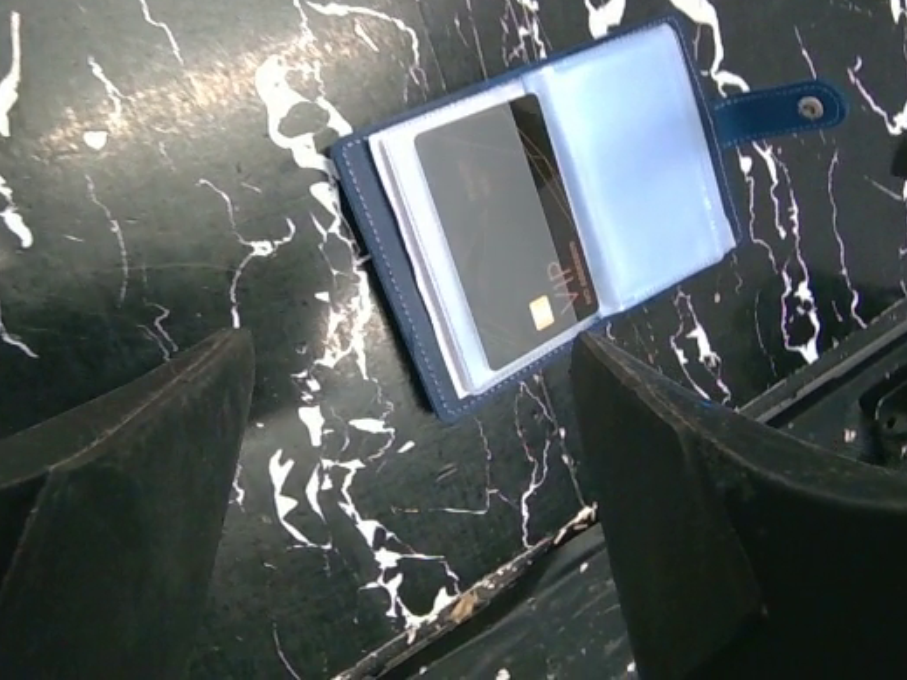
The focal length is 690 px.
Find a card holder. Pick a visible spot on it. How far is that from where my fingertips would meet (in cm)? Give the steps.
Where the fingertips would meet: at (410, 350), depth ≈ 14.9 cm
Card holder: at (638, 138), depth ≈ 25.7 cm
Ahead = object depth - fingertip depth = 25.7 - 14.9 = 10.8 cm
Right of the fingertips ≈ 8.5 cm
Down from the fingertips ≈ -6.6 cm
Straight-line distance = sqrt(ahead^2 + right^2 + down^2) = sqrt(10.8^2 + 8.5^2 + (-6.6)^2) = 15.2 cm
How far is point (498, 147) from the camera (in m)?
0.237
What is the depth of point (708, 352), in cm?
29.5
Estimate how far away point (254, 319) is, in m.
0.219
